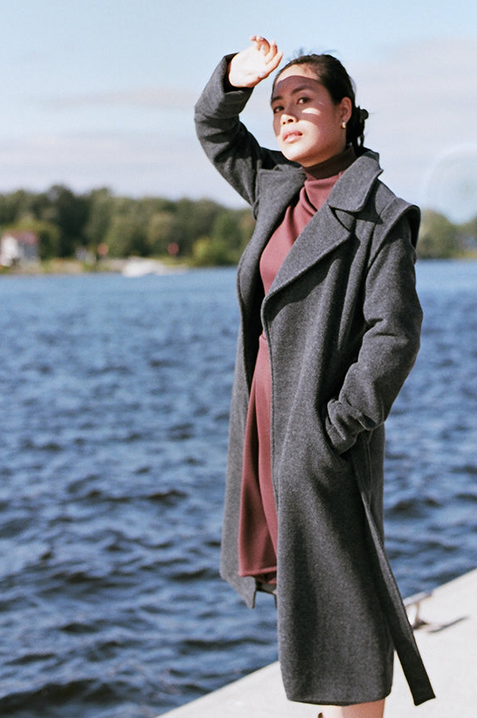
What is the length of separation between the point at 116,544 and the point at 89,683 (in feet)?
9.75

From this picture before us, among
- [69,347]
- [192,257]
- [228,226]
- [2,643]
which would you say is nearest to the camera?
[2,643]

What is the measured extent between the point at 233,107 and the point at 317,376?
75cm

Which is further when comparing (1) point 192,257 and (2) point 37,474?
(1) point 192,257

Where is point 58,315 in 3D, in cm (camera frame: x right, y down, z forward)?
(-826, -199, 5247)

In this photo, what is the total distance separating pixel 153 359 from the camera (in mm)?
28814

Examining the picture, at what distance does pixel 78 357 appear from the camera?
3005 centimetres

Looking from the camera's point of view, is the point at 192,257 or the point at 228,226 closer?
the point at 228,226

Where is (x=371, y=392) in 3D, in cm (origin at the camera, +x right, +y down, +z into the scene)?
(29, 7, 253)

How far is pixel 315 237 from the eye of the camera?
2686 millimetres

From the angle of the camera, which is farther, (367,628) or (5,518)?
(5,518)

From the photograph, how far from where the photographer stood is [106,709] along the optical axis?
5.37m

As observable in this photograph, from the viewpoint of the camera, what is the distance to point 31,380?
973 inches

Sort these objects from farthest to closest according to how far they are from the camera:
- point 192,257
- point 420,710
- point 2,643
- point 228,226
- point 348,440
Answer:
point 192,257, point 228,226, point 2,643, point 420,710, point 348,440

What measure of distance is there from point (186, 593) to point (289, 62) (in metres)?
4.96

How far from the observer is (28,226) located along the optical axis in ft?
242

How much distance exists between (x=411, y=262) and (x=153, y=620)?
14.6 feet

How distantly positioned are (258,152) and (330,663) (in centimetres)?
134

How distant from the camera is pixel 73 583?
756 cm

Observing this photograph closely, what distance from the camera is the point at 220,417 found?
1709 cm

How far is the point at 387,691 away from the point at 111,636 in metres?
3.92

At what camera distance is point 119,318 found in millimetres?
48462

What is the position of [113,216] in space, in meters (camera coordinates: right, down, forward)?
(-7.85, -8.92, 71.86)
